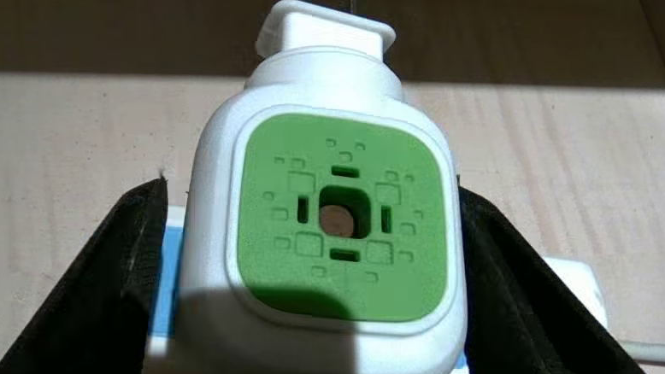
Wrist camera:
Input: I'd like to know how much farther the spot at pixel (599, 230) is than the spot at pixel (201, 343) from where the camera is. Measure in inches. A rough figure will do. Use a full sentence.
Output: The distance from the camera to the spot at pixel (599, 230) minus the distance to the spot at pixel (201, 343) comes out to 7 in.
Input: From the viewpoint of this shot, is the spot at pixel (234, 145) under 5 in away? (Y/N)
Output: Y
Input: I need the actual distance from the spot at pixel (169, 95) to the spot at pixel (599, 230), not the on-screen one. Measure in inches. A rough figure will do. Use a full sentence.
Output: The vector from the spot at pixel (169, 95) to the spot at pixel (599, 230) has a length of 7 in.
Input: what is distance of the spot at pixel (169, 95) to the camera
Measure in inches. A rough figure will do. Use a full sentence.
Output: The photo places the spot at pixel (169, 95) at a depth of 9 in.
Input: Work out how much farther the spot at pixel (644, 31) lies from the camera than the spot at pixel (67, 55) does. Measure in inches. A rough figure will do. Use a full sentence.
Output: From the camera, the spot at pixel (644, 31) is more distant than the spot at pixel (67, 55) by 4 in.
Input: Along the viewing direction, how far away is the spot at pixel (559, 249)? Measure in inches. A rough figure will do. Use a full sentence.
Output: The distance between the lens and the spot at pixel (559, 249) is 9 in.
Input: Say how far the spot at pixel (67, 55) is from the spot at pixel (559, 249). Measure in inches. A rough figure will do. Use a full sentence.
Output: The spot at pixel (559, 249) lies at a distance from the spot at pixel (67, 55) of about 8 in.
